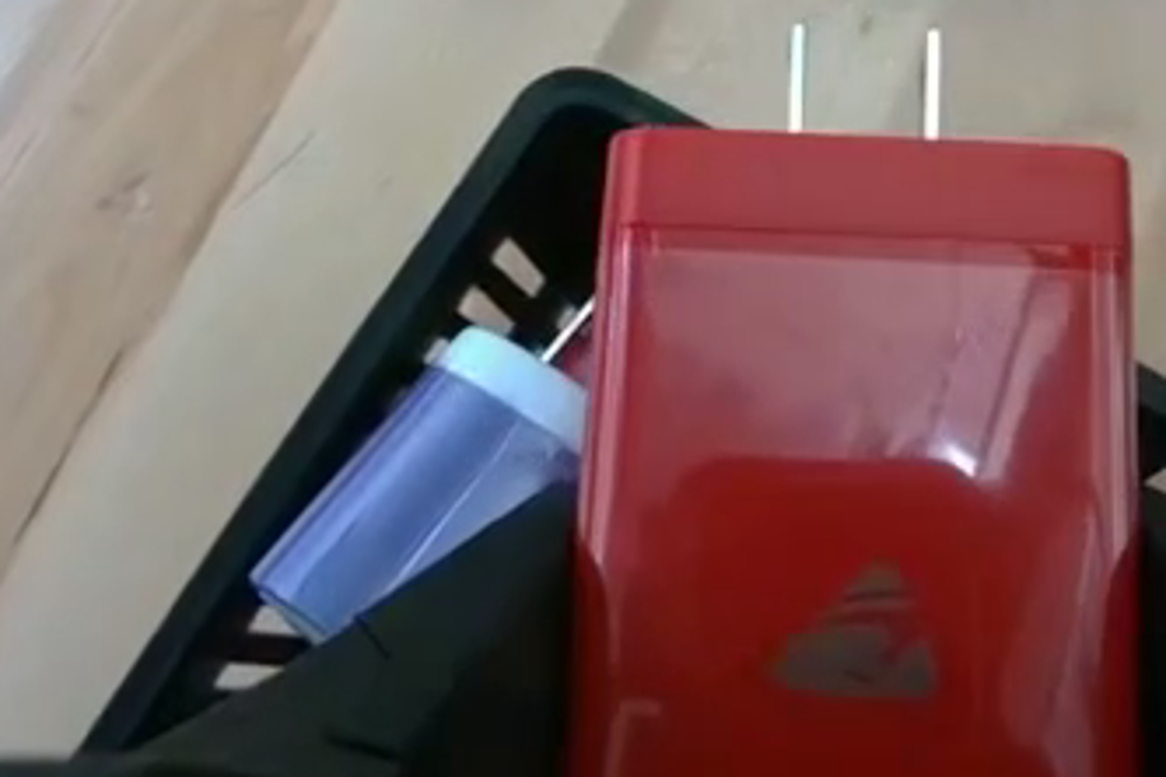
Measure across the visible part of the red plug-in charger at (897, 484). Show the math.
Real size ≈ 4.1 cm
Opposite edges: (585, 470), (1131, 495)
Size in pixels = √((1131 - 585)² + (495 - 470)²) = 547 px
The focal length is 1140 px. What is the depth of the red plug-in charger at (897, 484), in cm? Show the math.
Depth = focal length × real size / size in pixels = 1140 × 4.1 / 547 = 8.5 cm
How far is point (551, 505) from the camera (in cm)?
9.7
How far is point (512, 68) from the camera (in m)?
0.176
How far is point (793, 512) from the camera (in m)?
0.086
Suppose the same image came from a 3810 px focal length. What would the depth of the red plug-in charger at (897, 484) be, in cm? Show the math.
Depth = focal length × real size / size in pixels = 3810 × 4.1 / 547 = 28.6 cm
